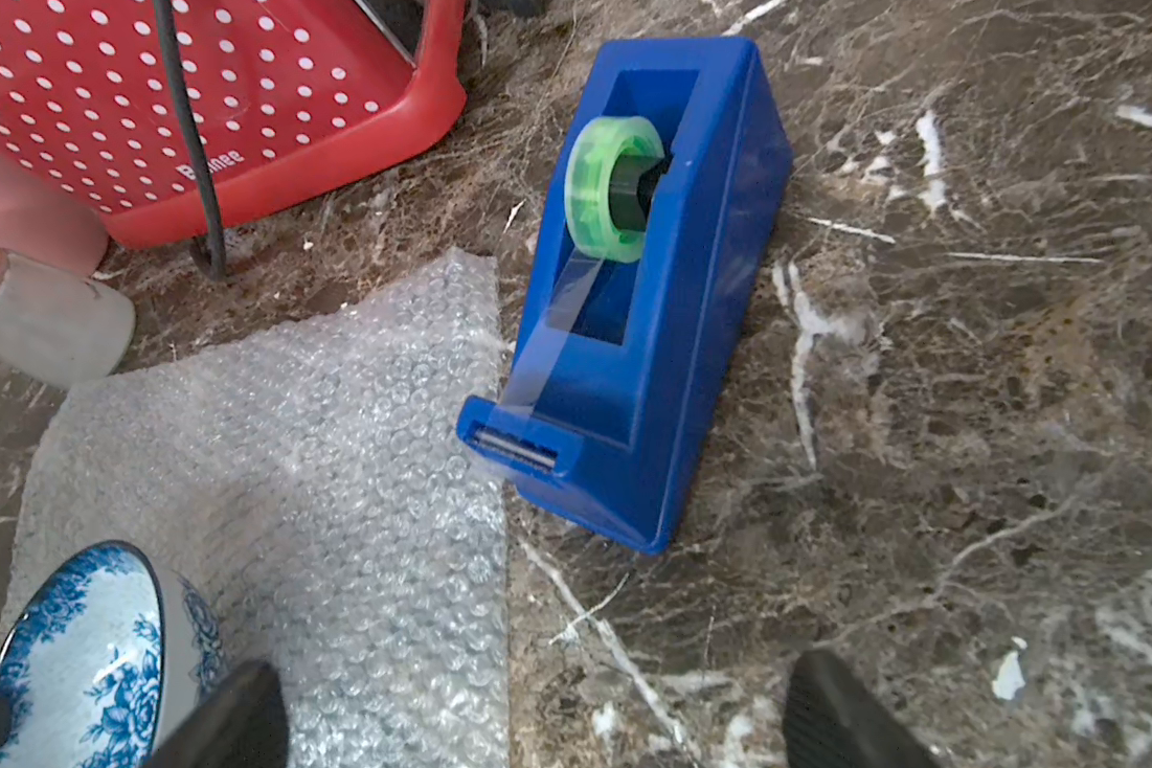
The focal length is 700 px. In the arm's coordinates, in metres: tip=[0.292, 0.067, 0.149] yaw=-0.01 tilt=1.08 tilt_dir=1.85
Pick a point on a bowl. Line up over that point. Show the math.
Bowl: at (100, 673)
Where the gripper would land: (767, 727)
Offset right in the image ≈ -0.255 m
Offset up in the image ≈ 0.016 m
Image right, in the arm's axes = (cos(yaw), sin(yaw)) = (cos(-0.01), sin(-0.01)) = (1.000, -0.010)
Image up, in the arm's axes = (-sin(yaw), cos(yaw)) = (0.010, 1.000)
Move = offset right × image right + offset up × image up = -0.255 × (1.000, -0.010) + 0.016 × (0.010, 1.000) = (-0.255, 0.019) m
New position = tip + move = (0.292, 0.067) + (-0.255, 0.019) = (0.037, 0.086) m
Length of the move = √((-0.255)² + 0.019²) = 0.256 m
Lined up already (within 0.02 m)? 0.256 ≥ 0.02, so no
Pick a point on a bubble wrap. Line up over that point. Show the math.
Bubble wrap: at (268, 459)
Where the gripper would land: (767, 727)
Offset right in the image ≈ -0.221 m
Offset up in the image ≈ 0.105 m
Image right, in the arm's axes = (cos(yaw), sin(yaw)) = (cos(-0.01), sin(-0.01)) = (1.000, -0.010)
Image up, in the arm's axes = (-sin(yaw), cos(yaw)) = (0.010, 1.000)
Move = offset right × image right + offset up × image up = -0.221 × (1.000, -0.010) + 0.105 × (0.010, 1.000) = (-0.220, 0.107) m
New position = tip + move = (0.292, 0.067) + (-0.220, 0.107) = (0.072, 0.174) m
Length of the move = √((-0.220)² + 0.107²) = 0.245 m
Lined up already (within 0.02 m)? 0.245 ≥ 0.02, so no
